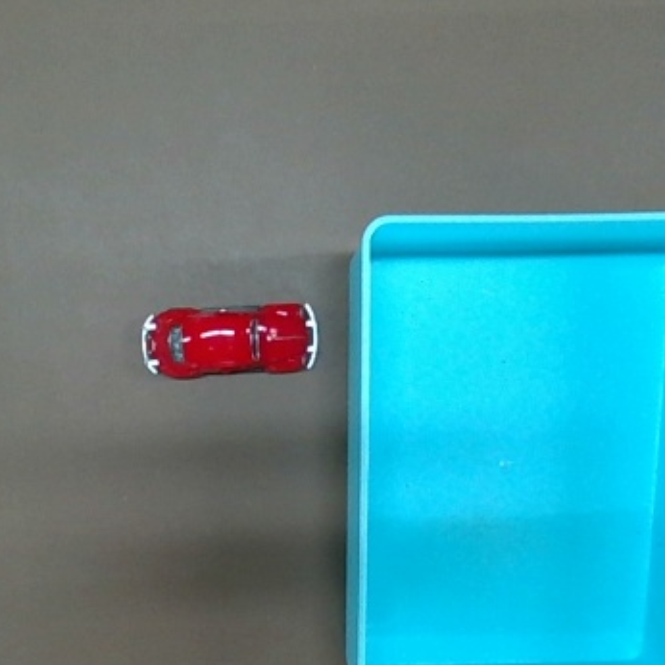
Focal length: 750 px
If you stood beside the camera facing the same way as the lens, which side is the toy at 227,343 on, left or right?
Answer: left
Of two statements, 'the box at 510,479 is left of the centre' and 'the box at 510,479 is right of the centre', which is true, the second or the first?
Answer: the second
If the image were mistakenly rotated a full 360 degrees, which side of centre would the toy at 227,343 land on, right or left?
Answer: left
